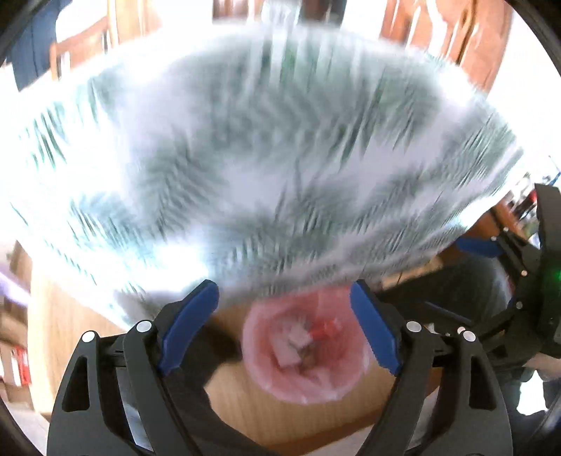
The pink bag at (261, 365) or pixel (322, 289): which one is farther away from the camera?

pixel (322, 289)

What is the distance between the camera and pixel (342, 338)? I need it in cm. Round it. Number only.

54

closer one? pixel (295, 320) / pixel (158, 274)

pixel (158, 274)

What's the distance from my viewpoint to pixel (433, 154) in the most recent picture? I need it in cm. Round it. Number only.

15

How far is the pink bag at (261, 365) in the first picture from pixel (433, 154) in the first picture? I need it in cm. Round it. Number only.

44

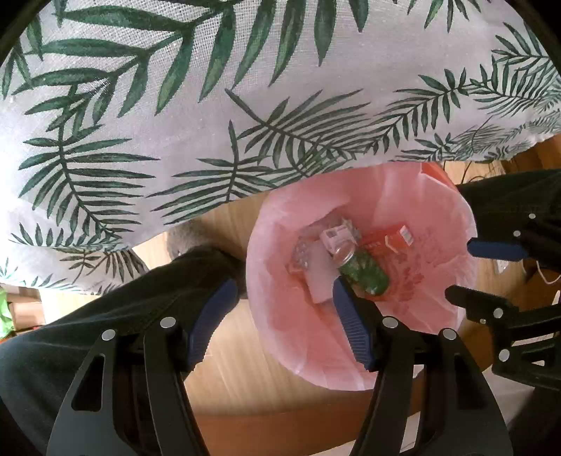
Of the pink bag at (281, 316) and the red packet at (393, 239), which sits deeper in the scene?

red packet

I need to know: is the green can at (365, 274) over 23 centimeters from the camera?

Yes.

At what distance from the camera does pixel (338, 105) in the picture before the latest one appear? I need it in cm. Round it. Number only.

11

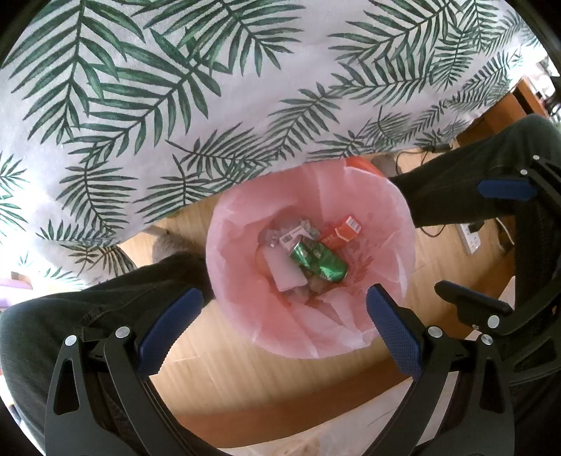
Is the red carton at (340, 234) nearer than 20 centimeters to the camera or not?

No.

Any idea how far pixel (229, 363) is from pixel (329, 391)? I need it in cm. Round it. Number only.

30

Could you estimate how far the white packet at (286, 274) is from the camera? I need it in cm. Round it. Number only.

45

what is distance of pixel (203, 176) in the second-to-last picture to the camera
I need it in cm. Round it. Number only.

12

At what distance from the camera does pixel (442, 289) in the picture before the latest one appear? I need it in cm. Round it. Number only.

23

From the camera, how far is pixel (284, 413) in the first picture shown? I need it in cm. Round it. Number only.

50

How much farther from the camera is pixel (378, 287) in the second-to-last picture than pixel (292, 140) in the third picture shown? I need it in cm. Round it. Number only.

17

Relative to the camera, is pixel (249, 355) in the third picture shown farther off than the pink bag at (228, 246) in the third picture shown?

Yes.

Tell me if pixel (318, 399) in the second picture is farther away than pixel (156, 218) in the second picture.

Yes.

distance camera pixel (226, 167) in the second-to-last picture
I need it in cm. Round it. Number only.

12

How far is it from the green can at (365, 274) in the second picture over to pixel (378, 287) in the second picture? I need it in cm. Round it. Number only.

4

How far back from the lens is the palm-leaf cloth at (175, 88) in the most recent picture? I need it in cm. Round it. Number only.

10

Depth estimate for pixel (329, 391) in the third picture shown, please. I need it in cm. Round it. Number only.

47

